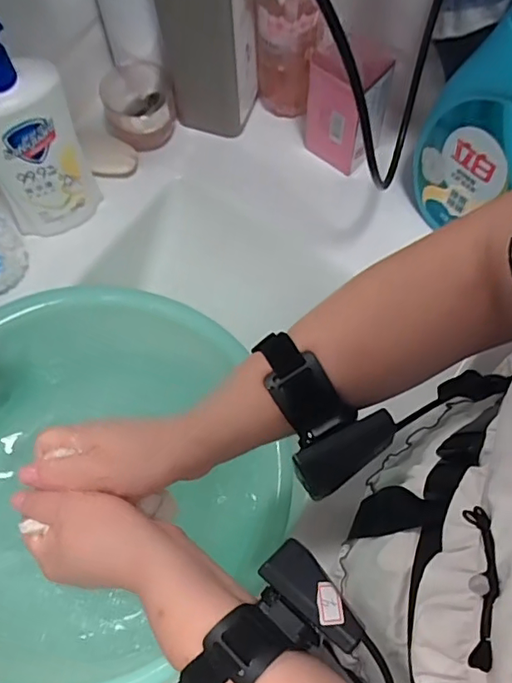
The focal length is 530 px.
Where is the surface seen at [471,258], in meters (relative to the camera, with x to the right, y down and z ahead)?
(0.123, -0.042, 0.319)

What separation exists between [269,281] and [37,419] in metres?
0.294

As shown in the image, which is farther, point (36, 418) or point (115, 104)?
point (115, 104)

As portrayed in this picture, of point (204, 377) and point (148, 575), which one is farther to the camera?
point (204, 377)

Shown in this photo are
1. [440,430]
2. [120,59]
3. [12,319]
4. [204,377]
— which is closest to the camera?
[440,430]

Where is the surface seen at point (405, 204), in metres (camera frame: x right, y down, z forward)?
(0.154, -0.129, 0.588)

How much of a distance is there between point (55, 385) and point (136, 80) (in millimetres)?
330

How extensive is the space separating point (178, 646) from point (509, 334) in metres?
0.276

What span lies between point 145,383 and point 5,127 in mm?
250

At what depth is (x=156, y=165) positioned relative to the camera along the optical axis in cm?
61.6

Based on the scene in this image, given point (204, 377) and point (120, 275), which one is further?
point (120, 275)

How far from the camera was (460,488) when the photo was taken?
29.1 centimetres

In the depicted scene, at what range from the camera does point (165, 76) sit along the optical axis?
608mm

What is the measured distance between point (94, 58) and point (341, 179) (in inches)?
11.33

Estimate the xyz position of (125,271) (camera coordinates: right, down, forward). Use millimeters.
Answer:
(-153, -70, 659)

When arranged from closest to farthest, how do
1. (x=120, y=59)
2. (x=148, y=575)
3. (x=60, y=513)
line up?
(x=148, y=575)
(x=60, y=513)
(x=120, y=59)

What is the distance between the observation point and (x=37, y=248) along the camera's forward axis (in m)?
0.638

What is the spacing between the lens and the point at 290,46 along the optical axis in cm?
56.8

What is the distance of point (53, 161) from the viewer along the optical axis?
0.516 meters

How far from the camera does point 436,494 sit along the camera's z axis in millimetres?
323

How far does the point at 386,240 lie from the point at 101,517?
1.353 feet

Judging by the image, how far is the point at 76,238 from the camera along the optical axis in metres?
0.637

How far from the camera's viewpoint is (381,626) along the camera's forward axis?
0.308 metres
